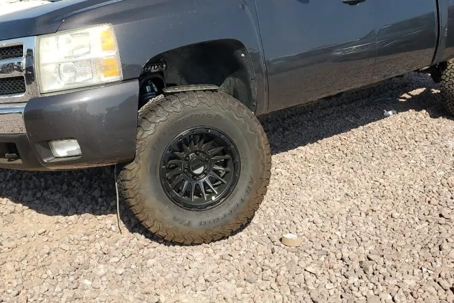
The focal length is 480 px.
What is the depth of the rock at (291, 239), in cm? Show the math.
Opposite edges: (280, 239), (301, 241)
Real size ≈ 13.1 cm
Size in the image = √((301 − 280)² + (241 − 239)²) = 21 px
Distance from the camera = focal length × real size ÷ size in the image = 480 × 13.1 ÷ 21 = 299.4 cm
